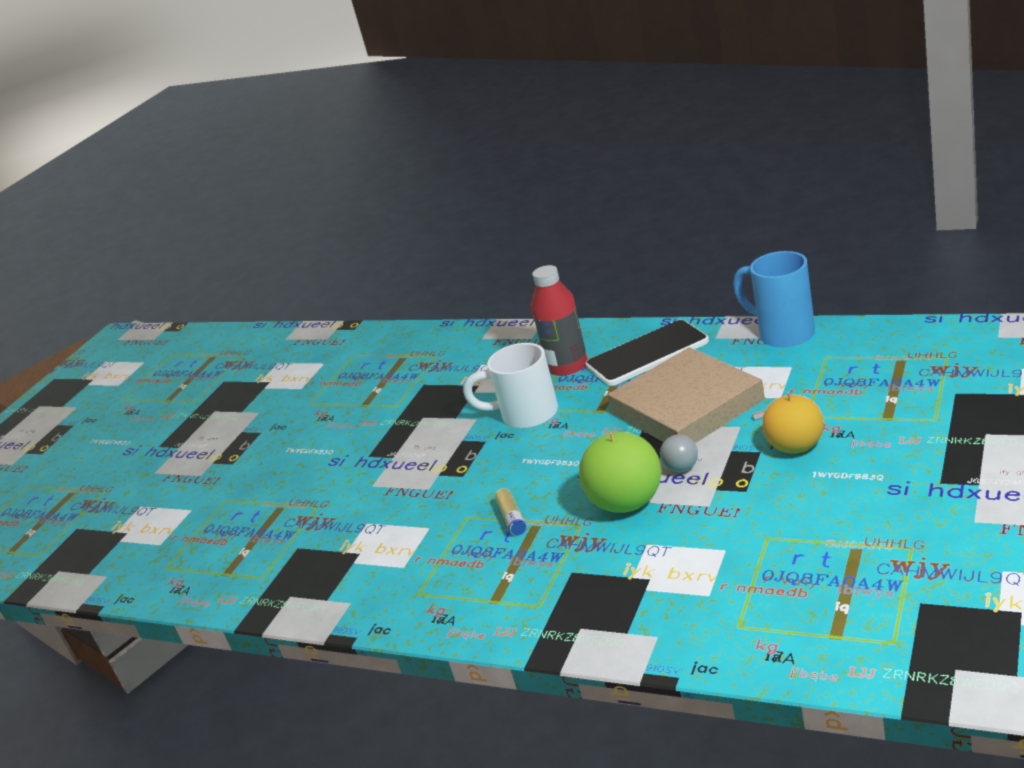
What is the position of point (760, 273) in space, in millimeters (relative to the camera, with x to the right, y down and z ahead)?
(298, -133, 1448)

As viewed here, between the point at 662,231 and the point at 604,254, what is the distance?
21.0 cm

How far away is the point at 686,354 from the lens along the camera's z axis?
1423 mm

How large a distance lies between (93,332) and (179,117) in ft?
8.43

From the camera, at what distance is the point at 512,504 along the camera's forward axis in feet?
4.16

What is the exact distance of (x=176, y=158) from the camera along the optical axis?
19.132ft

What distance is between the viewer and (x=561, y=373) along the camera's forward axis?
4.926 feet

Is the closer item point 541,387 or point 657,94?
point 541,387

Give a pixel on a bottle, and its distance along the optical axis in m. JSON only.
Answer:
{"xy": [557, 323], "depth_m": 1.464}

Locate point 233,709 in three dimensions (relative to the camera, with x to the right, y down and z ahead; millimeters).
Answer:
(-562, 657, 2434)

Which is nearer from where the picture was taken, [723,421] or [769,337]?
[723,421]

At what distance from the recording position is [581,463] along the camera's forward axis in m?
1.23

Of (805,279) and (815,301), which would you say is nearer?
(805,279)

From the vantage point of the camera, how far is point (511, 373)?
4.541ft

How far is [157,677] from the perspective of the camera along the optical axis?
8.442 ft

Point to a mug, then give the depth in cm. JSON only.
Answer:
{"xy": [518, 389], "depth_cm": 139.4}

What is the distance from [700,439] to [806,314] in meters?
0.23

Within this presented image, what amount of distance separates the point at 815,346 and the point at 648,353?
0.20 metres

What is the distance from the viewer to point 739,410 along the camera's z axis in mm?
1337
